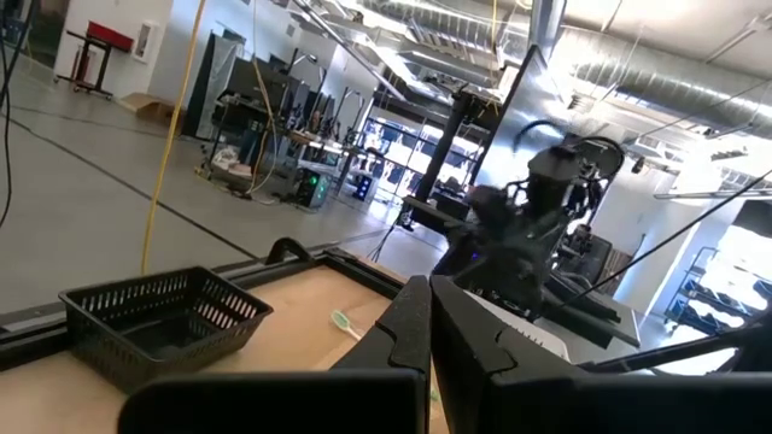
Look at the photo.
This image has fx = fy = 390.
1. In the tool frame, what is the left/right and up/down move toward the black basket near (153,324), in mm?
252 mm to the left, then 180 mm down
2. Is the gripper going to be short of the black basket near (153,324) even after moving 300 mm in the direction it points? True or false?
false
